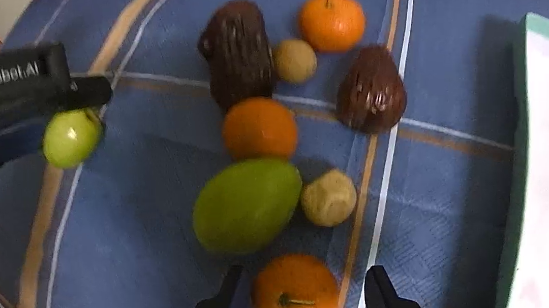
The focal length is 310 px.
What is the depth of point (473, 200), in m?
0.137
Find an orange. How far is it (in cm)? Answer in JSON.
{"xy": [295, 293], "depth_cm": 11.3}
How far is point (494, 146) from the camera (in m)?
0.142
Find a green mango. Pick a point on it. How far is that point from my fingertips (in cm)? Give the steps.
Where the fingertips would meet: pixel (306, 279), depth ≈ 12.9 cm
Green mango: pixel (247, 203), depth ≈ 12.0 cm
Ahead = object depth − fingertip depth = 12.0 − 12.9 = -0.9 cm
Right of the fingertips ≈ -2.3 cm
Down from the fingertips ≈ -3.3 cm
Straight-line distance = √(ahead² + right² + down²) = √((-0.9)² + (-2.3)² + (-3.3)²) = 4.1 cm
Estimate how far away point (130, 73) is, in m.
0.193
